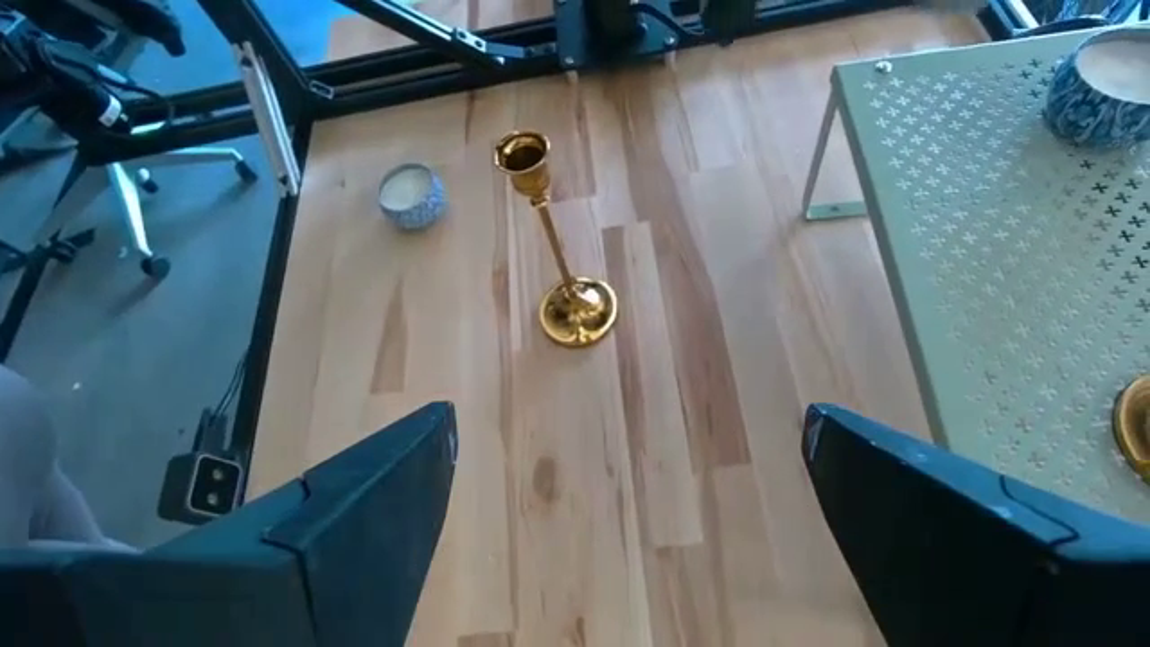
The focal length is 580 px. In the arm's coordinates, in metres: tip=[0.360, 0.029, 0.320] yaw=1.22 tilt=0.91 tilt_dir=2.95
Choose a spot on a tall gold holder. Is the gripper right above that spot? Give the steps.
Tall gold holder: at (581, 304)
Spot straight below the gripper: (699, 600)
Error right in the picture ~ -0.077 m
Error up in the picture ~ 0.224 m
Picture right, in the arm's axes = (cos(yaw), sin(yaw)) = (cos(1.22), sin(1.22)) = (0.344, 0.939)
Picture up, in the arm's axes = (-sin(yaw), cos(yaw)) = (-0.939, 0.344)
Move = error right * picture right + error up * picture up = -0.077 * (0.344, 0.939) + 0.224 * (-0.939, 0.344) = (-0.237, 0.005) m
Target = tip + move = (0.360, 0.029) + (-0.237, 0.005) = (0.123, 0.034) m
Distance to move = sqrt((-0.237)**2 + 0.005**2) = 0.237 m
Lined up (within 0.02 m)? 0.237 >= 0.02, so no
